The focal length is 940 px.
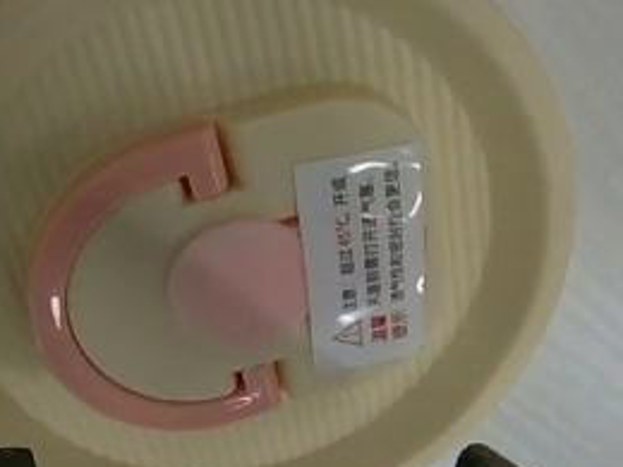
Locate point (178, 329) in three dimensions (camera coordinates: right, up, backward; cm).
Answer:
(-2.2, -1.6, -15.4)

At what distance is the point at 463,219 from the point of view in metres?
0.16

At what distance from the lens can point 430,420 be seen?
17.7 centimetres

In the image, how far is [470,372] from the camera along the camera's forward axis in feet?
0.57

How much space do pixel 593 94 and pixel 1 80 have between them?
101mm

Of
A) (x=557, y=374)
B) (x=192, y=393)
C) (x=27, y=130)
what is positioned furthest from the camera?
(x=557, y=374)

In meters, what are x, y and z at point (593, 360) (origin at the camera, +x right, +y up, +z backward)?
(0.059, -0.027, -0.201)

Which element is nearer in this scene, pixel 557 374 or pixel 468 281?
pixel 468 281

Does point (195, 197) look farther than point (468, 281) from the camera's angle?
No

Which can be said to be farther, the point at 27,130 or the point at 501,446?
the point at 501,446

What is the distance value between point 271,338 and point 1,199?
0.05m

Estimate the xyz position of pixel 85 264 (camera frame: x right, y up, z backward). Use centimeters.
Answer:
(-3.6, -0.5, -14.5)

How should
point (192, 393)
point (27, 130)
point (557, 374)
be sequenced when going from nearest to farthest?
1. point (27, 130)
2. point (192, 393)
3. point (557, 374)

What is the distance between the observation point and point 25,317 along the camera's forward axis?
0.15 metres

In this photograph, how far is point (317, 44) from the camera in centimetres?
14.1

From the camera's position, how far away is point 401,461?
179mm

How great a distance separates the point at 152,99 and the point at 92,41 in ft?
0.04

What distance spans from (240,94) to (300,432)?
68mm

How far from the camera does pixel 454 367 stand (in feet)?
0.57

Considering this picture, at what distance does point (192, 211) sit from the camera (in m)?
0.14

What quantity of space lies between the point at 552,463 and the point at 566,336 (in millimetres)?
36

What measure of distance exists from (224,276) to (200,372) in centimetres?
2.0

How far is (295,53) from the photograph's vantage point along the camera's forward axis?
141 millimetres
